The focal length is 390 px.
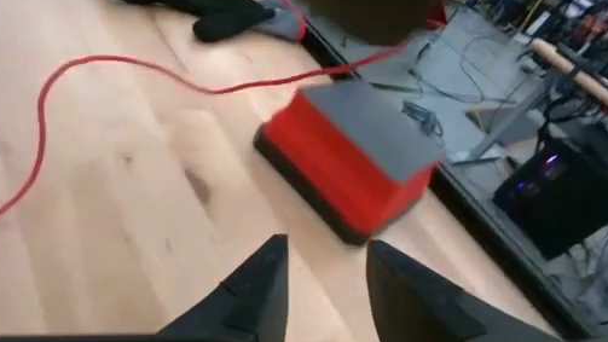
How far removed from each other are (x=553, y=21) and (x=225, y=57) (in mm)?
6157

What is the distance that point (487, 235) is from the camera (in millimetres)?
336

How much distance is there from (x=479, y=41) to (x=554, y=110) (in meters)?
3.536

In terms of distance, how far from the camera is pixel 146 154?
23.0cm

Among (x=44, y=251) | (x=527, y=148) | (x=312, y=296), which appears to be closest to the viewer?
(x=44, y=251)

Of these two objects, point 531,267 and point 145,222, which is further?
point 531,267

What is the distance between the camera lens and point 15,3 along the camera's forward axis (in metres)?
0.271

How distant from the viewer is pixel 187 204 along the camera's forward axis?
21.8 cm

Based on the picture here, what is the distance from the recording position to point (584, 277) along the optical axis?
209.3 cm

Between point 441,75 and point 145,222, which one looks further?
point 441,75

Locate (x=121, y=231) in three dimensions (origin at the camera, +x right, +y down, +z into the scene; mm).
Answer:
(-89, 29, 186)

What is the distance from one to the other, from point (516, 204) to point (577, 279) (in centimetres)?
47.9

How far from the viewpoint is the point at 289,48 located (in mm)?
446

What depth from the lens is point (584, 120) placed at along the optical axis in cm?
209.5

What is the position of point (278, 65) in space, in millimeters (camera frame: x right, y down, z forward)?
(-26, -106, 400)

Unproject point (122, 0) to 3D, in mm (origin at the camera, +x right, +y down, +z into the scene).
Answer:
(-159, -149, 342)

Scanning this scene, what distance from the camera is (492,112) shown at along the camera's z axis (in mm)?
3446

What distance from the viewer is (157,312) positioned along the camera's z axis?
0.167 metres

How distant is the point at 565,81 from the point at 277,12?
6.501 ft

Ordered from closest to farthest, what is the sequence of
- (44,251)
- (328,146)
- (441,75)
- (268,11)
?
(44,251) → (328,146) → (268,11) → (441,75)

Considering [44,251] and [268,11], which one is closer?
[44,251]

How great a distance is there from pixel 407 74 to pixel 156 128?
3196 millimetres

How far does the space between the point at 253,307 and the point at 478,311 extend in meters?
0.038
